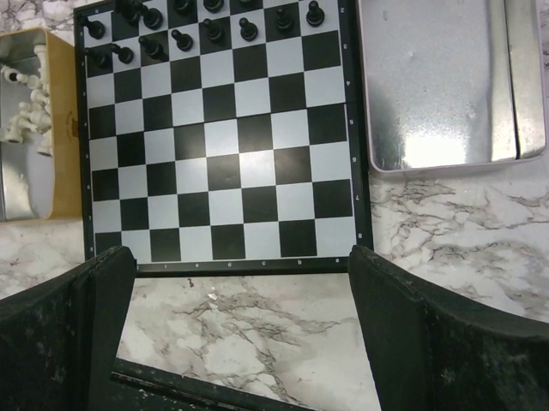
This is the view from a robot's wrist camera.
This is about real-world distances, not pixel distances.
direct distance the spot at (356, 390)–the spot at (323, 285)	0.094 m.
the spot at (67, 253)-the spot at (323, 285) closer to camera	The spot at (323, 285).
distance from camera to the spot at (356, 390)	0.324 m.
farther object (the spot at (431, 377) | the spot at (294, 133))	The spot at (294, 133).
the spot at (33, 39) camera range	0.366 m.
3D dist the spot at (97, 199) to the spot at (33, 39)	0.179 m.
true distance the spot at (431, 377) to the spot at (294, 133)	0.261 m.
